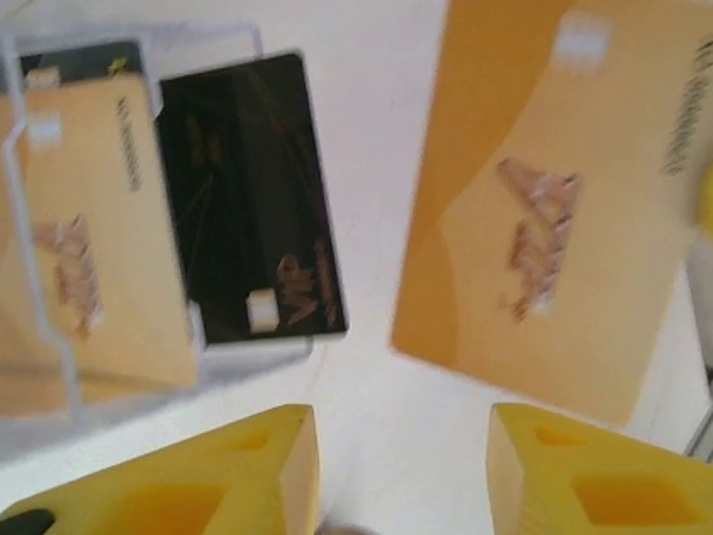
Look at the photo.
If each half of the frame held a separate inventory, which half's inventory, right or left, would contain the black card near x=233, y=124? left
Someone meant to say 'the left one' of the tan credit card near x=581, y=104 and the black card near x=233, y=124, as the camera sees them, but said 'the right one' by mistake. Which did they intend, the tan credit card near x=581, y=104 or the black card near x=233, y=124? the black card
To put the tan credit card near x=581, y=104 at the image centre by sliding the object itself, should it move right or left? left
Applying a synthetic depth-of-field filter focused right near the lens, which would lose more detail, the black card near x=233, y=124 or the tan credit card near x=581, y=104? the black card
